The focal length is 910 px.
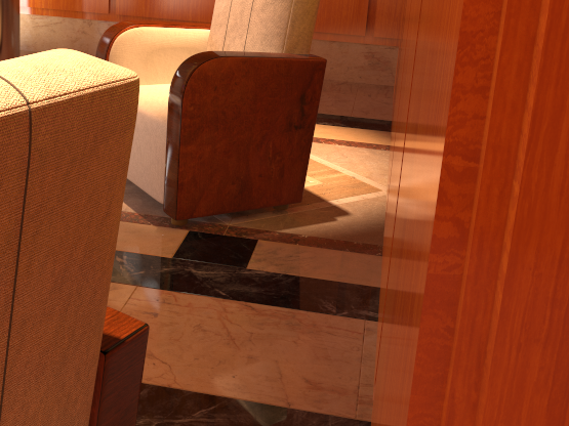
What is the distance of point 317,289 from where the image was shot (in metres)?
2.75

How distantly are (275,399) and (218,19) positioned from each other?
177 centimetres

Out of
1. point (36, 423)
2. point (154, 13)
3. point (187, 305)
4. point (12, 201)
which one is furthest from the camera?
point (154, 13)

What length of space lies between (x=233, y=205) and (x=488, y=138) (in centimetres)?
267

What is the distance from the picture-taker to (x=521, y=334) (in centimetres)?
51

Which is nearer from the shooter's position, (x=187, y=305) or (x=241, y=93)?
(x=187, y=305)

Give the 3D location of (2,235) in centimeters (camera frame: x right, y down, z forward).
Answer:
(-27, 2, 87)

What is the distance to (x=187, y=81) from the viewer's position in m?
2.89

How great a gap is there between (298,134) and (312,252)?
0.45 metres

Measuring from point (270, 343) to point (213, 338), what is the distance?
0.48 ft

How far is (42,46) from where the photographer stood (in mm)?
5731

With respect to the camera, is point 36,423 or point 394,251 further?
point 394,251

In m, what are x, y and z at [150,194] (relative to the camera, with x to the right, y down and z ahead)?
(-0.48, -0.07, 3.20)

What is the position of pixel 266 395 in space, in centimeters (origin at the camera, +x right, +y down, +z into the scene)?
(-5, 43, 217)

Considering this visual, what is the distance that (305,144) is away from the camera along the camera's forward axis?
324 cm

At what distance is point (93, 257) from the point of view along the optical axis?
1.04 m

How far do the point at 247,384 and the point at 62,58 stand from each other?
4.57 feet

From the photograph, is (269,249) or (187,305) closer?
(187,305)

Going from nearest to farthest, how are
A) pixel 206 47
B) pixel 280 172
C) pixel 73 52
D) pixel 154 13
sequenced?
1. pixel 73 52
2. pixel 280 172
3. pixel 206 47
4. pixel 154 13

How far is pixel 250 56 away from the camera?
299 centimetres

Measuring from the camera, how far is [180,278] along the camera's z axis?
2727 mm

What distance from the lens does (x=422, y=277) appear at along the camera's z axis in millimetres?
585

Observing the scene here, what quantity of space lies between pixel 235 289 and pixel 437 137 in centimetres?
213
